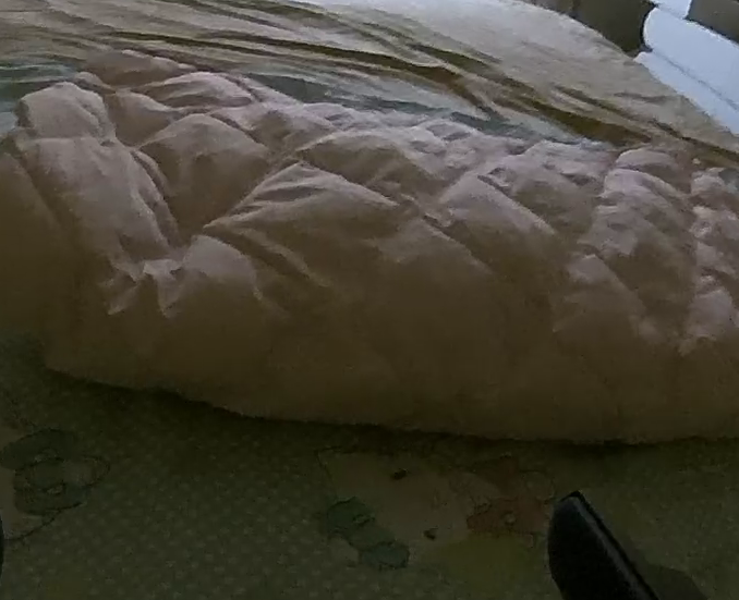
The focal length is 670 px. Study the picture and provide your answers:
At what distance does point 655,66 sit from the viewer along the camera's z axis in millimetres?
2296

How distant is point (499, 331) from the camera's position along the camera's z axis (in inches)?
11.83

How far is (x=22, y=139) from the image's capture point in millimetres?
254

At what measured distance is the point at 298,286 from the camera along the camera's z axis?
276mm

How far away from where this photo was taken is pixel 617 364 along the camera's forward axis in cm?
31.8

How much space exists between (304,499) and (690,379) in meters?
0.213

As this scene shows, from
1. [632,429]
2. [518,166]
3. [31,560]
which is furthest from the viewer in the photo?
[518,166]

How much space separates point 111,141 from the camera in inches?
11.93

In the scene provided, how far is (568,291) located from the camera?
32.2 cm

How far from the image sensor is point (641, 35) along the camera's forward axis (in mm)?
2670

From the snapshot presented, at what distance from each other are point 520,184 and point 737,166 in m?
0.743

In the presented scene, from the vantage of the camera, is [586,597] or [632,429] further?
[632,429]

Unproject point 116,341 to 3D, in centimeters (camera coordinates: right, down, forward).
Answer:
(-9.7, 1.6, 24.6)

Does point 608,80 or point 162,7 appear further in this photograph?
point 608,80

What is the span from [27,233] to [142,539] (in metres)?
0.130

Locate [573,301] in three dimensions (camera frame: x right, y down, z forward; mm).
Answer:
(101, 0, 319)

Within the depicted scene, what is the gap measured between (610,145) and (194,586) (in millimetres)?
757

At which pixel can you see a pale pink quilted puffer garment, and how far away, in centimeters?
(403, 266), 29.3 centimeters
